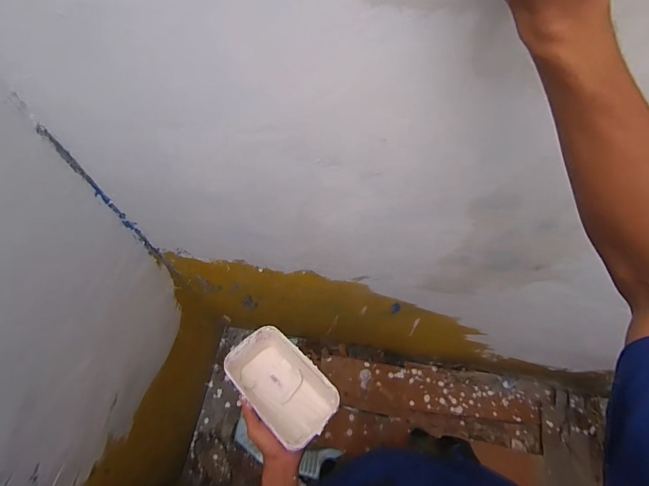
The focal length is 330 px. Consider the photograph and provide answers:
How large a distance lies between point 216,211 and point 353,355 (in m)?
0.986

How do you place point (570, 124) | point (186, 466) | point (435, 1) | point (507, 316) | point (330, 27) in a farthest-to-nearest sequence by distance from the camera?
1. point (186, 466)
2. point (507, 316)
3. point (330, 27)
4. point (435, 1)
5. point (570, 124)

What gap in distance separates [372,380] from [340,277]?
73.6 cm

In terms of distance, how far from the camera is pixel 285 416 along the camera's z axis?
556 mm

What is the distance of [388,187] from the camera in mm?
591

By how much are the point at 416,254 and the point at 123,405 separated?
0.871 metres

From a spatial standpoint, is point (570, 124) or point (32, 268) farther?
point (32, 268)

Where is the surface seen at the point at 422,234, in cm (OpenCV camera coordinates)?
(20.7, -1.7, 70.6)

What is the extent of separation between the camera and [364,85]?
432 millimetres

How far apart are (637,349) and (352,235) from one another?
0.525 metres

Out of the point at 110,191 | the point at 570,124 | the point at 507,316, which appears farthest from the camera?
the point at 507,316

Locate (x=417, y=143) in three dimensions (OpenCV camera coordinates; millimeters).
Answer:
(140, -151, 504)

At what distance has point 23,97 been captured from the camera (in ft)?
1.780

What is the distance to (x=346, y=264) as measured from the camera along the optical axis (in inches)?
33.74

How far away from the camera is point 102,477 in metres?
0.849

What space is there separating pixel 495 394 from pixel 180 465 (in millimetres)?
1367

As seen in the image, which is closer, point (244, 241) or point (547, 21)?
point (547, 21)

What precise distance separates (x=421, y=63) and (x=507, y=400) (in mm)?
1584

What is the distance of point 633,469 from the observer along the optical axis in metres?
0.238

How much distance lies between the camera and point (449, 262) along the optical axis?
0.790m

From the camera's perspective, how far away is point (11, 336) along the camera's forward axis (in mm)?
587

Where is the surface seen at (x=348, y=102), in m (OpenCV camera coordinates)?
(0.033, -0.191, 0.452)

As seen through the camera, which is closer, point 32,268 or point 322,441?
point 32,268
